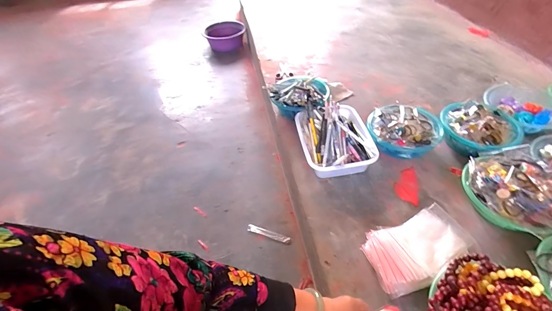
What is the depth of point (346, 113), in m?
0.878
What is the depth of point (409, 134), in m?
0.892
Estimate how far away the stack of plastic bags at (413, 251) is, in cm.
68.4
